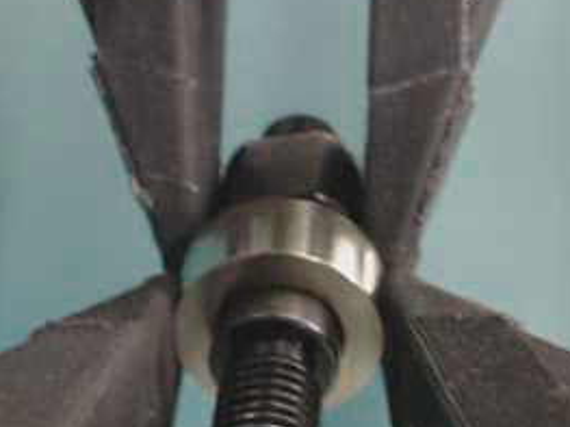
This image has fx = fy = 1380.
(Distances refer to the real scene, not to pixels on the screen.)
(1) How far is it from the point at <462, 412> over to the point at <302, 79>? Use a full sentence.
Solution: The Euclidean distance from the point at <462, 412> to the point at <302, 79> measures 22.0 cm.
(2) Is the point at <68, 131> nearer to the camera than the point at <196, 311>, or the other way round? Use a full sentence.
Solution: Between the point at <68, 131> and the point at <196, 311>, the nearer to the camera turns out to be the point at <196, 311>.
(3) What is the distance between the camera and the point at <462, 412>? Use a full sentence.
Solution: The point at <462, 412> lies at roughly 10.7 cm from the camera.
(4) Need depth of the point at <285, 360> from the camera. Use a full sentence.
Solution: Looking through the camera, the point at <285, 360> is about 13.5 cm away.
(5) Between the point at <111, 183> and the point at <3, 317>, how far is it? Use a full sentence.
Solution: The estimated distance from the point at <111, 183> to the point at <3, 317> is 3.9 cm.
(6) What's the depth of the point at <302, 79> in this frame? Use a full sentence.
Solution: The distance between the lens and the point at <302, 79> is 32.1 cm.
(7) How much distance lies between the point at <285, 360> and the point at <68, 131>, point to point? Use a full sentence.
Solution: The point at <285, 360> and the point at <68, 131> sit about 18.5 cm from each other.
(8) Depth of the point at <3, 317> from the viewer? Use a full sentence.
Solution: The point at <3, 317> is at a depth of 28.5 cm.
